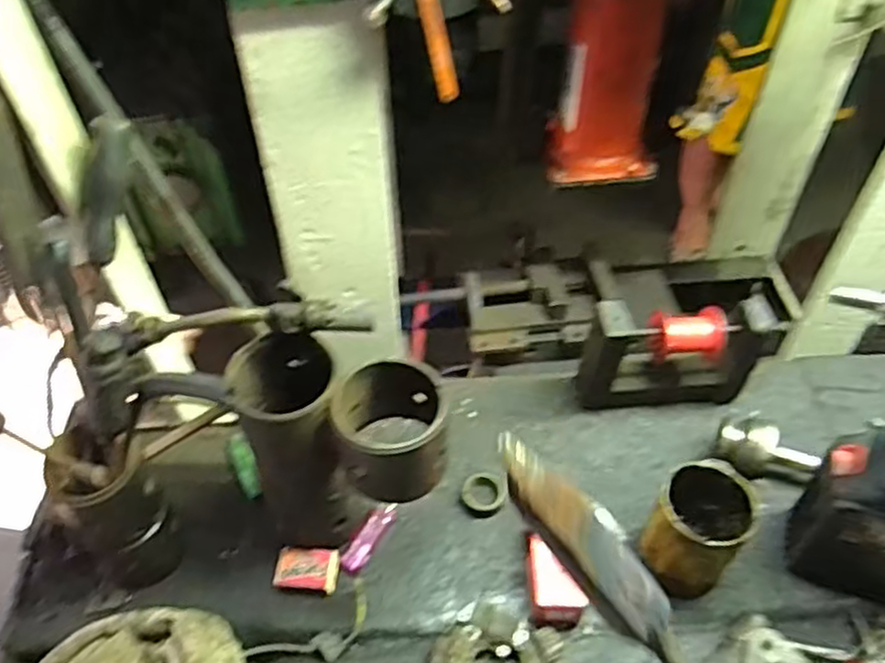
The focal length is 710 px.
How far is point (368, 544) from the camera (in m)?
0.694
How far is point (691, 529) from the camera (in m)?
0.580
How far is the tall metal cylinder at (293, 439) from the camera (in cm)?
63.0
